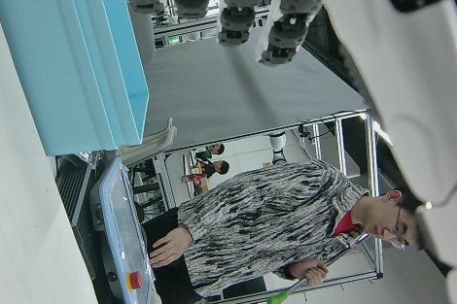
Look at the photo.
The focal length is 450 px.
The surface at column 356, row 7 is 242mm above the table.
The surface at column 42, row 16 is 50mm above the table.
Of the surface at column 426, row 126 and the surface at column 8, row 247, the surface at column 426, row 126 is higher.
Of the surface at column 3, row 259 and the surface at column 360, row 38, the surface at column 360, row 38 is higher.
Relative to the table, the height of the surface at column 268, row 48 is 243mm.
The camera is 206mm above the table.
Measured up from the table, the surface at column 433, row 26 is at 256mm.
